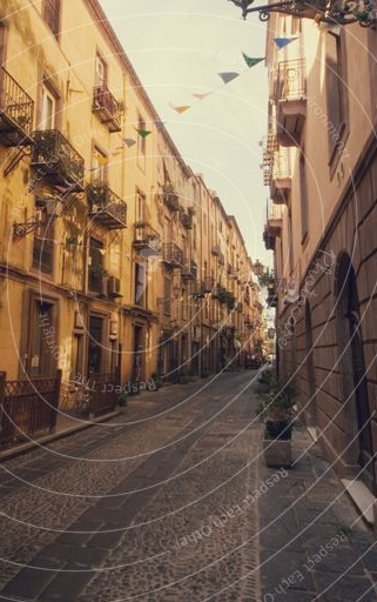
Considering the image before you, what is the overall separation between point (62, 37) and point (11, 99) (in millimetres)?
5429

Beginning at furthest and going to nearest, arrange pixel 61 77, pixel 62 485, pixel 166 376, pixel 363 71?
pixel 166 376 > pixel 61 77 > pixel 62 485 > pixel 363 71

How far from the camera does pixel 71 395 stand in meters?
14.5

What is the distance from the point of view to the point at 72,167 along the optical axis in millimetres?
13849

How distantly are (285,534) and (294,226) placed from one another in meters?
11.3

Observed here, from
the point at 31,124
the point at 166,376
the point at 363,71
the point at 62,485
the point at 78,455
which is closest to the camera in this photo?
the point at 363,71

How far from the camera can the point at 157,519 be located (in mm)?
5109

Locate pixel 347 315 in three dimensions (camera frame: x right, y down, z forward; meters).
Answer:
(2.45, 0.23, 7.06)

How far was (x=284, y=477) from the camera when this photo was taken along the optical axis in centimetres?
693

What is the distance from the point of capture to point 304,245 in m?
11.5

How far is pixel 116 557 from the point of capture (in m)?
4.07

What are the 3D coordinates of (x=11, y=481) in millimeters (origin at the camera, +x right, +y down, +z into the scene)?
(-2708, 2741, 6373)

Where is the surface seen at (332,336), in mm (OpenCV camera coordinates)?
(2428, 609, 7665)

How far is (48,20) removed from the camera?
14.6 meters

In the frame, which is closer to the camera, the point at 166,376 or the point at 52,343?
the point at 52,343

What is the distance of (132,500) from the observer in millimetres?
5723

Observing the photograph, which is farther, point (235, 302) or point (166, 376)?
point (235, 302)

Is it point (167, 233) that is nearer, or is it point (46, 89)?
point (46, 89)

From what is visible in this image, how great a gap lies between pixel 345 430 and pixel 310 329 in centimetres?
433

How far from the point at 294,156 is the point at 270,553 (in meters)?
12.0

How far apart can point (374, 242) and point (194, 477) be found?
442 centimetres

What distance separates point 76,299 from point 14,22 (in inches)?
348

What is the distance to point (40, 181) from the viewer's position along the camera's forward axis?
43.4 feet
